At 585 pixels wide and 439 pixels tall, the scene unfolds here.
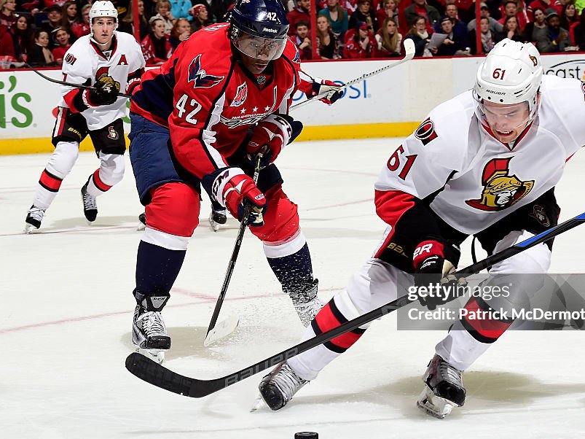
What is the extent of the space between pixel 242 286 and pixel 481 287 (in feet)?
10.5

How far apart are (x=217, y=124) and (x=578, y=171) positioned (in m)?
8.58

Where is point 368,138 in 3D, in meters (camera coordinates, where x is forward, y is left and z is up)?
(20.46, -0.74, 0.78)

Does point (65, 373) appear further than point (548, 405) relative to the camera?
Yes

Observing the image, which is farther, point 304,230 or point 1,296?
point 304,230

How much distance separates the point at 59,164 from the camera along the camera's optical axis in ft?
37.5

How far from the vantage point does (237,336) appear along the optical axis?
657cm

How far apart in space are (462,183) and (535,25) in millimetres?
16429

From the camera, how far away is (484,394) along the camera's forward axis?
16.7ft

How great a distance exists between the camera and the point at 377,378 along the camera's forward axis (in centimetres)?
547

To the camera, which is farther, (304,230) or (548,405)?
(304,230)

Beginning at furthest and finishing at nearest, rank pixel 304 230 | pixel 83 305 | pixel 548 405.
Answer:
1. pixel 304 230
2. pixel 83 305
3. pixel 548 405

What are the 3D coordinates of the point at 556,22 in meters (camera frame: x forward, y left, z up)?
(21.32, -2.66, 1.99)

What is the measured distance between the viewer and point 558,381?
5.30 meters

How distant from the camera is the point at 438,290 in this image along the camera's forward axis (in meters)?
4.60

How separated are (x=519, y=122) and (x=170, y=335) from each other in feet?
7.25

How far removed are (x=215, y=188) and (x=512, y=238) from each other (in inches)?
35.6

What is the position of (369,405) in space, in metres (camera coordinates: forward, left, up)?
(4.99, -0.18, -0.44)

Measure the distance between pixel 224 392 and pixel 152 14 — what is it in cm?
1440

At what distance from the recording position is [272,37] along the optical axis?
19.3 feet

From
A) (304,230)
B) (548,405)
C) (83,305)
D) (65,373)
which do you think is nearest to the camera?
(548,405)

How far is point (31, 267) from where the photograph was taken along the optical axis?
358 inches

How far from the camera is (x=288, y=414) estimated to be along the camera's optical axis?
489cm
